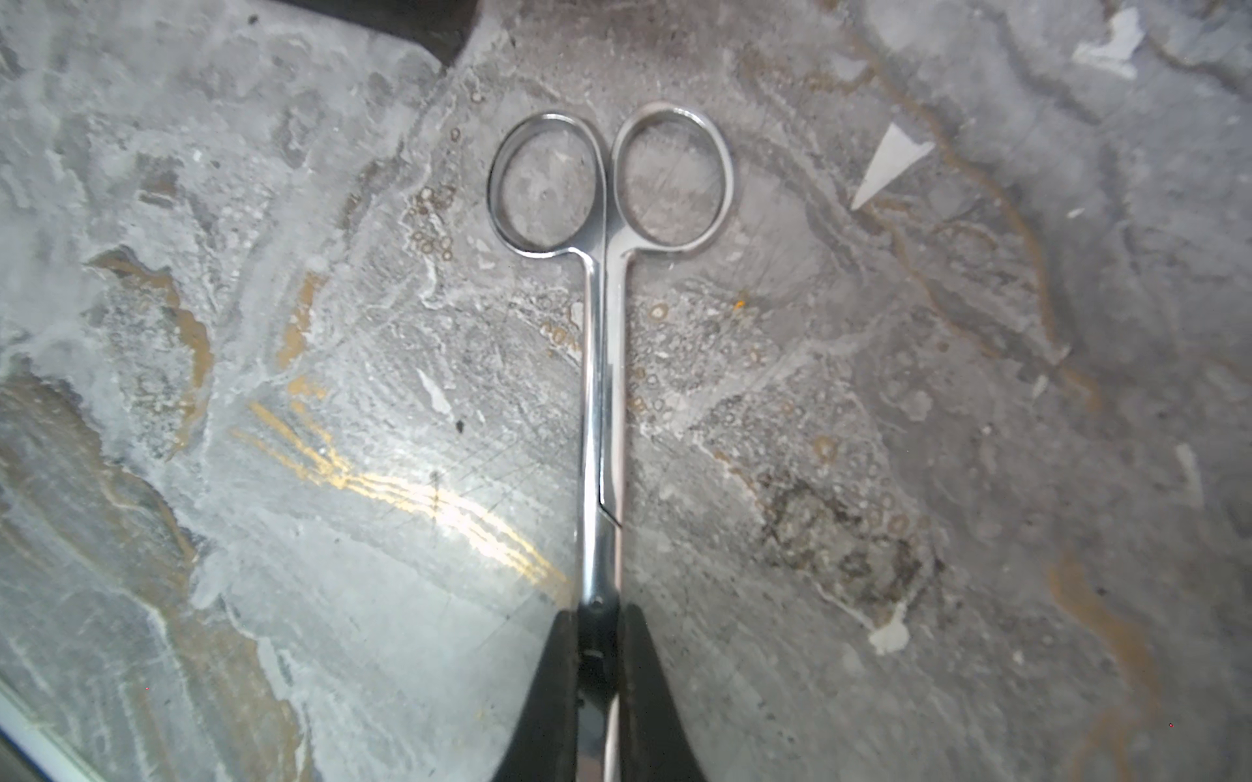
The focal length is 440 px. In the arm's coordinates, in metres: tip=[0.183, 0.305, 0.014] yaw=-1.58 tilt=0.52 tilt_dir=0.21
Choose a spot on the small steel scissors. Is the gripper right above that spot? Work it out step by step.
Small steel scissors: at (606, 242)
Where the gripper would land: (590, 632)
Offset right in the image ≈ 0.003 m
Offset up in the image ≈ 0.081 m
Image right, in the arm's axes = (cos(yaw), sin(yaw)) = (cos(-1.58), sin(-1.58)) = (-0.009, -1.000)
Image up, in the arm's axes = (-sin(yaw), cos(yaw)) = (1.000, -0.009)
Move = offset right × image right + offset up × image up = 0.003 × (-0.009, -1.000) + 0.081 × (1.000, -0.009) = (0.081, -0.004) m
New position = tip + move = (0.183, 0.305) + (0.081, -0.004) = (0.264, 0.301) m
Length of the move = √(0.081² + (-0.004)²) = 0.081 m
Lined up (within 0.02 m)? 0.081 ≥ 0.02, so no
